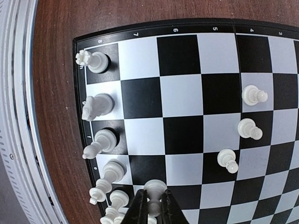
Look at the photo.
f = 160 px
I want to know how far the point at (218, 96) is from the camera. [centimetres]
~11.4cm
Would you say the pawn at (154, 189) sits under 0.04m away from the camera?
no
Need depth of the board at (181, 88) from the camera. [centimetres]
~11.8cm
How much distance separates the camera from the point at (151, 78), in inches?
~4.7in
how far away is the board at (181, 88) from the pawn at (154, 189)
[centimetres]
~7.4cm
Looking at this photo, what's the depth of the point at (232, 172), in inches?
~3.9in
